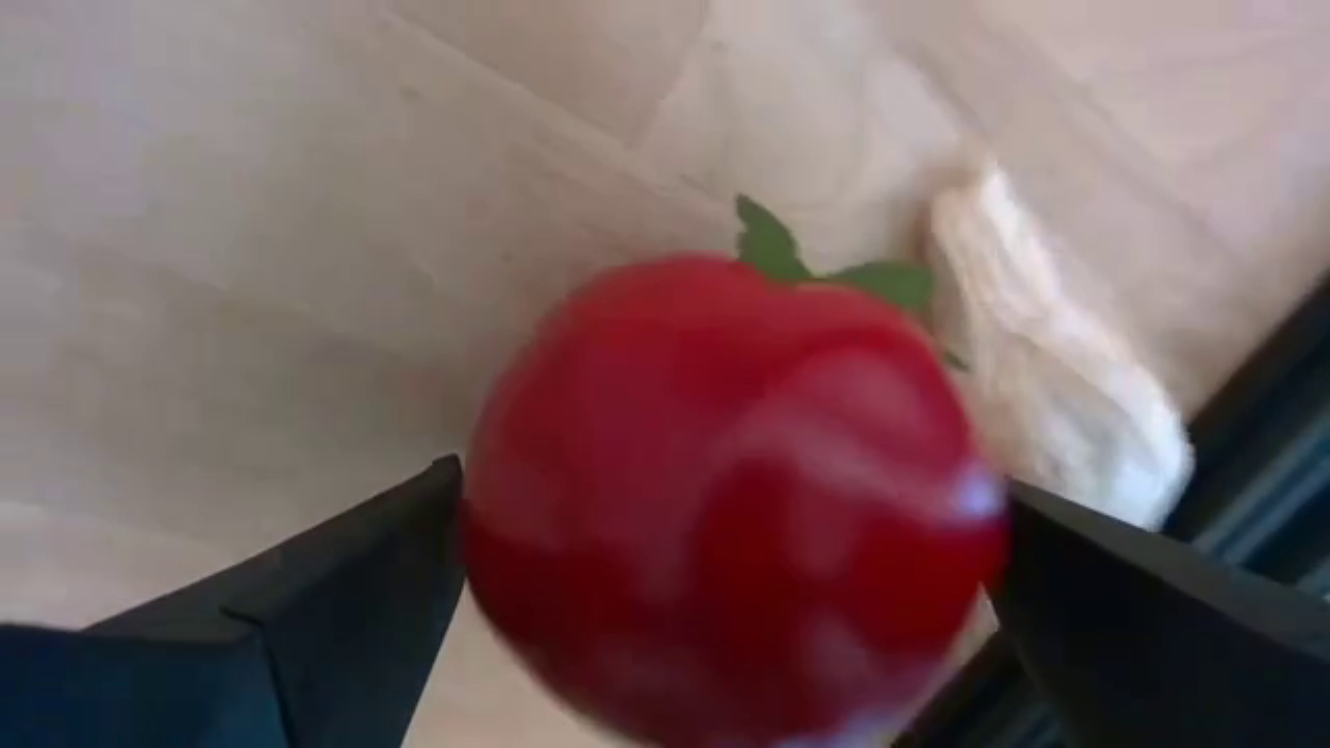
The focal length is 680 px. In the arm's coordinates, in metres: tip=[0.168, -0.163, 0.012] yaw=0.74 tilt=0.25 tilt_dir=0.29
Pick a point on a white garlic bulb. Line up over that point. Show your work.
White garlic bulb: at (1050, 354)
Spot straight below the gripper: (732, 492)
Error right in the picture ~ 0.058 m
Error up in the picture ~ 0.017 m
Picture right, in the arm's axes = (cos(yaw), sin(yaw)) = (cos(0.74), sin(0.74)) = (0.738, 0.674)
Picture up, in the arm's axes = (-sin(yaw), cos(yaw)) = (-0.674, 0.738)
Move = error right * picture right + error up * picture up = 0.058 * (0.738, 0.674) + 0.017 * (-0.674, 0.738) = (0.031, 0.052) m
Goal = tip + move = (0.168, -0.163) + (0.031, 0.052) = (0.199, -0.111) m
Length of the move = sqrt(0.031**2 + 0.052**2) = 0.061 m
Lined up before moving (within 0.02 m)? 0.061 >= 0.02, so no
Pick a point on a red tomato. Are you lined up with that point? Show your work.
Red tomato: at (728, 499)
Spot straight below the gripper: (732, 492)
Error right in the picture ~ -0.010 m
Error up in the picture ~ 0.020 m
Picture right, in the arm's axes = (cos(yaw), sin(yaw)) = (cos(0.74), sin(0.74)) = (0.738, 0.674)
Picture up, in the arm's axes = (-sin(yaw), cos(yaw)) = (-0.674, 0.738)
Move = error right * picture right + error up * picture up = -0.010 * (0.738, 0.674) + 0.020 * (-0.674, 0.738) = (-0.021, 0.008) m
Goal = tip + move = (0.168, -0.163) + (-0.021, 0.008) = (0.147, -0.155) m
Length of the move = sqrt((-0.021)**2 + 0.008**2) = 0.022 m
Lined up (within 0.02 m)? 0.022 >= 0.02, so no
